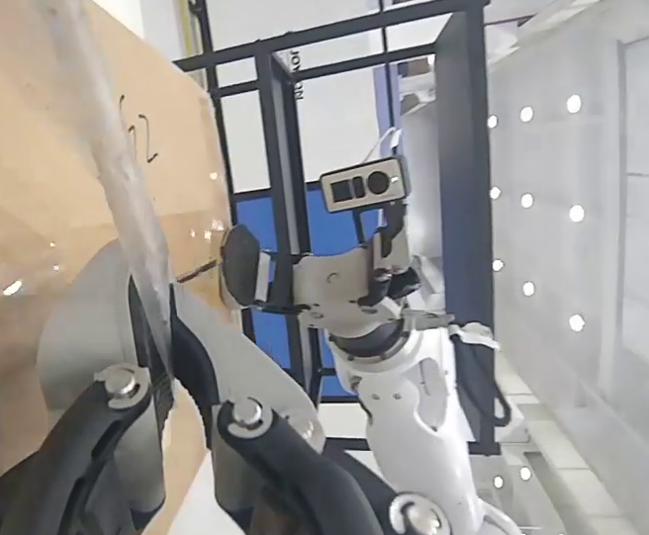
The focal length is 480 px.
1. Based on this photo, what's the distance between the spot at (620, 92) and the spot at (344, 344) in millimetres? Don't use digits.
five thousand three hundred seventy millimetres
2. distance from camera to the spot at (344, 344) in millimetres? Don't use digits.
three hundred ninety-seven millimetres
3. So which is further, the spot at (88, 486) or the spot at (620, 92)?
the spot at (620, 92)
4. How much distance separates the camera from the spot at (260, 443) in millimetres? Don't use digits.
eighty millimetres
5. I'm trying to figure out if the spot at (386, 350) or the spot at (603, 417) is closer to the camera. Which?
the spot at (386, 350)
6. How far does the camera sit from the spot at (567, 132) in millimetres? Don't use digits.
five thousand three hundred twenty-nine millimetres
